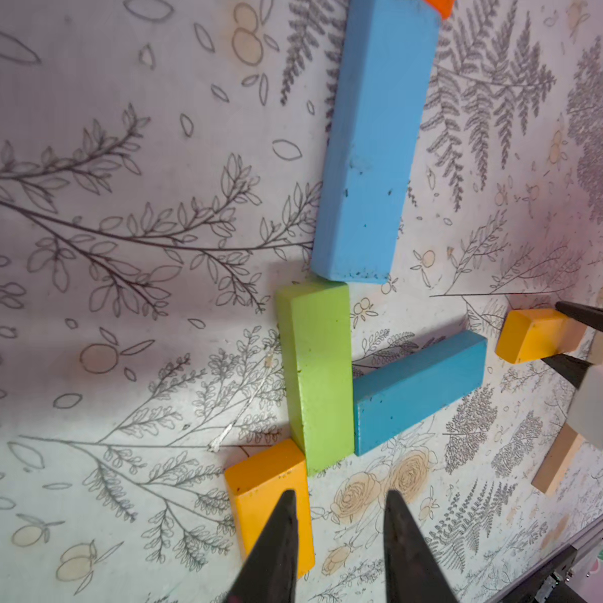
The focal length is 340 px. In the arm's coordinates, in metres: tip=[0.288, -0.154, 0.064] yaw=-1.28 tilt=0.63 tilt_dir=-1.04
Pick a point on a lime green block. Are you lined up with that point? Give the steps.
Lime green block: at (314, 303)
Where the gripper would land if lowered straight down: (270, 410)
Error right in the image ≈ 0.014 m
Error up in the image ≈ 0.043 m
Image right, in the arm's axes = (cos(yaw), sin(yaw)) = (cos(-1.28), sin(-1.28)) = (0.287, -0.958)
Image up, in the arm's axes = (-sin(yaw), cos(yaw)) = (0.958, 0.287)
Move = error right · image right + error up · image up = 0.014 · (0.287, -0.958) + 0.043 · (0.958, 0.287) = (0.045, -0.001) m
Goal = tip + move = (0.288, -0.154) + (0.045, -0.001) = (0.333, -0.155) m
Length of the move = √(0.045² + (-0.001)²) = 0.045 m
Lined up (within 0.02 m)? 0.045 ≥ 0.02, so no
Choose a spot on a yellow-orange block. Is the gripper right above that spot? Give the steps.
Yellow-orange block: at (541, 332)
Where the gripper would land if lowered straight down: (270, 410)
Error right in the image ≈ 0.177 m
Error up in the image ≈ -0.006 m, after correcting for the viewing angle (in raw pixels, the point is above the landing spot)
Image right, in the arm's axes = (cos(yaw), sin(yaw)) = (cos(-1.28), sin(-1.28)) = (0.287, -0.958)
Image up, in the arm's axes = (-sin(yaw), cos(yaw)) = (0.958, 0.287)
Move = error right · image right + error up · image up = 0.177 · (0.287, -0.958) + (-0.006) · (0.958, 0.287) = (0.045, -0.171) m
Goal = tip + move = (0.288, -0.154) + (0.045, -0.171) = (0.333, -0.325) m
Length of the move = √(0.045² + (-0.171)²) = 0.177 m
Lined up (within 0.02 m)? 0.177 ≥ 0.02, so no
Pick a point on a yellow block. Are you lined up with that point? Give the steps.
Yellow block: at (270, 472)
Where the gripper would land if lowered straight down: (270, 410)
Error right in the image ≈ -0.007 m
Error up in the image ≈ -0.016 m
Image right, in the arm's axes = (cos(yaw), sin(yaw)) = (cos(-1.28), sin(-1.28)) = (0.287, -0.958)
Image up, in the arm's axes = (-sin(yaw), cos(yaw)) = (0.958, 0.287)
Move = error right · image right + error up · image up = -0.007 · (0.287, -0.958) + (-0.016) · (0.958, 0.287) = (-0.017, 0.002) m
Goal = tip + move = (0.288, -0.154) + (-0.017, 0.002) = (0.271, -0.152) m
Length of the move = √((-0.017)² + 0.002²) = 0.017 m
Lined up (within 0.02 m)? 0.017 < 0.02, so yes
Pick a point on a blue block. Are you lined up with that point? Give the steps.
Blue block: at (392, 21)
Where the gripper would land if lowered straight down: (270, 410)
Error right in the image ≈ 0.041 m
Error up in the image ≈ 0.123 m
Image right, in the arm's axes = (cos(yaw), sin(yaw)) = (cos(-1.28), sin(-1.28)) = (0.287, -0.958)
Image up, in the arm's axes = (-sin(yaw), cos(yaw)) = (0.958, 0.287)
Move = error right · image right + error up · image up = 0.041 · (0.287, -0.958) + 0.123 · (0.958, 0.287) = (0.130, -0.004) m
Goal = tip + move = (0.288, -0.154) + (0.130, -0.004) = (0.418, -0.158) m
Length of the move = √(0.130² + (-0.004)²) = 0.130 m
Lined up (within 0.02 m)? 0.130 ≥ 0.02, so no
